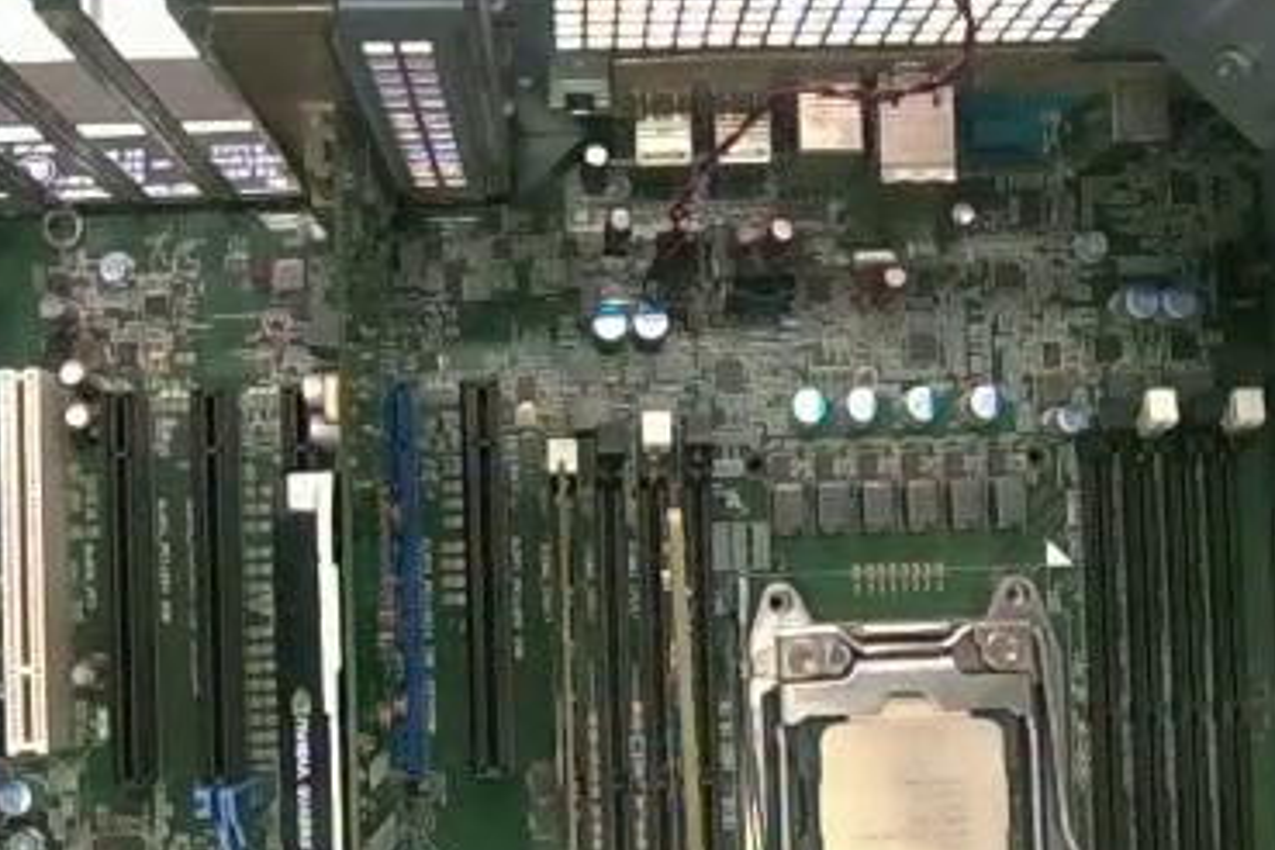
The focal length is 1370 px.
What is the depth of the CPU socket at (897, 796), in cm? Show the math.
Actual size ~ 7.4 cm
Edge pixels: (747, 801), (1065, 791)
Apparent size = sqrt((1065 - 747)**2 + (801 - 791)**2) = 318 px
Depth = focal length * actual size / apparent size = 1370 * 7.4 / 318 = 31.9 cm
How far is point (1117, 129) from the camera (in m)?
0.302
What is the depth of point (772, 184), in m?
0.319
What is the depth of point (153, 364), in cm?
31.8
